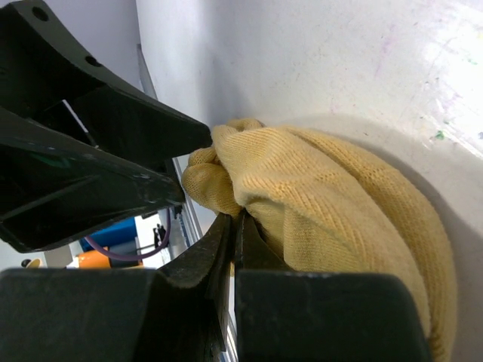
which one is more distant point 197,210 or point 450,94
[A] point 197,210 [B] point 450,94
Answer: [A] point 197,210
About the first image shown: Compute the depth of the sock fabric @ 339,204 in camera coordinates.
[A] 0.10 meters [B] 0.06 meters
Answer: [B] 0.06 meters
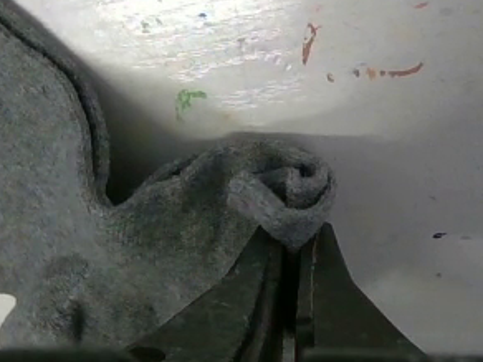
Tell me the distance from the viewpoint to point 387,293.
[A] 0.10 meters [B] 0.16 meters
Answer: [B] 0.16 meters
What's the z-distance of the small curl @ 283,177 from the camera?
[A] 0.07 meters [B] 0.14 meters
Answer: [B] 0.14 meters
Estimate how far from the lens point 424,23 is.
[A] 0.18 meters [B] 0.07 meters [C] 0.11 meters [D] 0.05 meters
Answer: [C] 0.11 meters
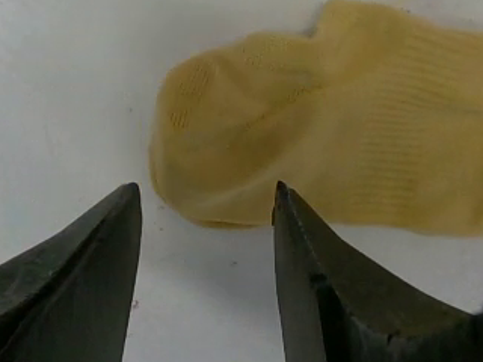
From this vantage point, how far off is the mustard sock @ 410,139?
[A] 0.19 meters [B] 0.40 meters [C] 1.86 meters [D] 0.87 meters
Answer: [A] 0.19 meters
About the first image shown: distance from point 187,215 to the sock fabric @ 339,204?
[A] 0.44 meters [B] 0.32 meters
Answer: [B] 0.32 meters
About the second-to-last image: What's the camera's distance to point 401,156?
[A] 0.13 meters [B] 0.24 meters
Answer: [A] 0.13 meters
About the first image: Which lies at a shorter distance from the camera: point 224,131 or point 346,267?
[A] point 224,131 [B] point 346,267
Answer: [B] point 346,267
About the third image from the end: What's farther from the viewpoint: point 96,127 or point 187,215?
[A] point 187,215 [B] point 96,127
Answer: [A] point 187,215
